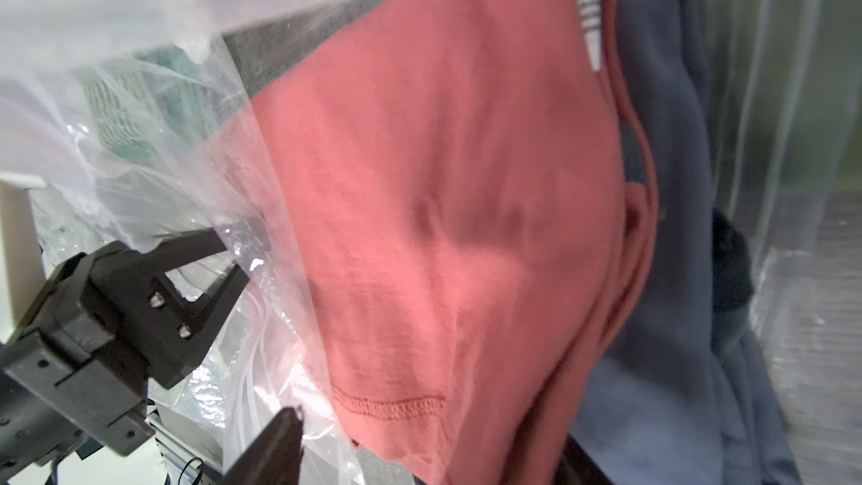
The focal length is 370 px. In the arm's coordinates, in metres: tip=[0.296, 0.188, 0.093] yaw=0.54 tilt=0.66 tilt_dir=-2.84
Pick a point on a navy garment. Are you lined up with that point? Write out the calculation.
Navy garment: at (669, 238)
Going straight down, the gripper lands at: (493, 350)
Offset right in the picture ≈ 0.040 m
Offset up in the picture ≈ 0.042 m
Picture right, in the arm's axes = (cos(yaw), sin(yaw)) = (cos(0.54), sin(0.54)) = (0.858, 0.514)
Picture up, in the arm's axes = (-sin(yaw), cos(yaw)) = (-0.514, 0.858)
Move = offset right · picture right + offset up · picture up = 0.040 · (0.858, 0.514) + 0.042 · (-0.514, 0.858) = (0.013, 0.057) m
Target = tip + move = (0.296, 0.188) + (0.013, 0.057) = (0.309, 0.245) m
Length of the move = √(0.013² + 0.057²) = 0.058 m
Lined up (within 0.02 m)? 0.058 ≥ 0.02, so no
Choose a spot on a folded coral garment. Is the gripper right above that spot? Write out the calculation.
Folded coral garment: at (454, 198)
Going straight down, the gripper lands at: (493, 350)
Offset right in the picture ≈ -0.015 m
Offset up in the picture ≈ 0.046 m
Picture right, in the arm's axes = (cos(yaw), sin(yaw)) = (cos(0.54), sin(0.54)) = (0.858, 0.514)
Picture up, in the arm's axes = (-sin(yaw), cos(yaw)) = (-0.514, 0.858)
Move = offset right · picture right + offset up · picture up = -0.015 · (0.858, 0.514) + 0.046 · (-0.514, 0.858) = (-0.037, 0.032) m
Target = tip + move = (0.296, 0.188) + (-0.037, 0.032) = (0.259, 0.220) m
Length of the move = √((-0.037)² + 0.032²) = 0.049 m
Lined up (within 0.02 m)? 0.049 ≥ 0.02, so no
